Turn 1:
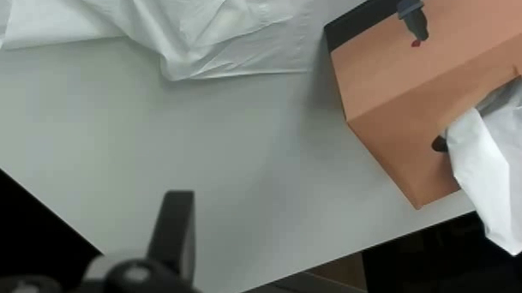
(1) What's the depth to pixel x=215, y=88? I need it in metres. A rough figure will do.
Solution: 0.56
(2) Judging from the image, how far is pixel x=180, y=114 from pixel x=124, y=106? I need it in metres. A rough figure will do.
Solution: 0.05
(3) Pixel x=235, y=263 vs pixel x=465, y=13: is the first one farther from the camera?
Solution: Yes
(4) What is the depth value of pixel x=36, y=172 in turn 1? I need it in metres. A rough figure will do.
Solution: 0.62
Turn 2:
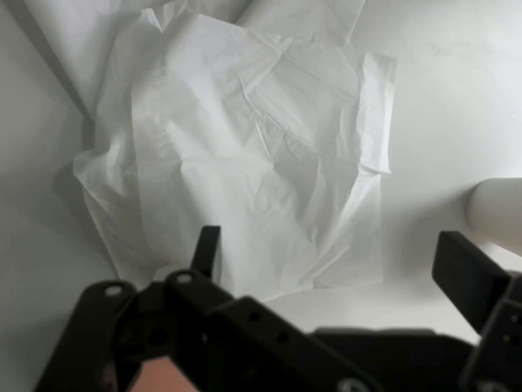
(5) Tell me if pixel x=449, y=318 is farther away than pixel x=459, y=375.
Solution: Yes
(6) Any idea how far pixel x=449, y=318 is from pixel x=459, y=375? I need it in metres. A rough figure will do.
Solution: 0.35
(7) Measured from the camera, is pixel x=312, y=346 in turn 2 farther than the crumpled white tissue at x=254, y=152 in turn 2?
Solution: No
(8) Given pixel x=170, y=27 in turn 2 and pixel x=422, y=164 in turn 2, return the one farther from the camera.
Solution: pixel x=422, y=164 in turn 2
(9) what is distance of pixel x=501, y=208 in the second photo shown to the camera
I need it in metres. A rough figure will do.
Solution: 0.33
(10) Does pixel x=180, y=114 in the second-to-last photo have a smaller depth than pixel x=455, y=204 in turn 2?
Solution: No
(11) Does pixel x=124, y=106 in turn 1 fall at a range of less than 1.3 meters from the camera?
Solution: Yes
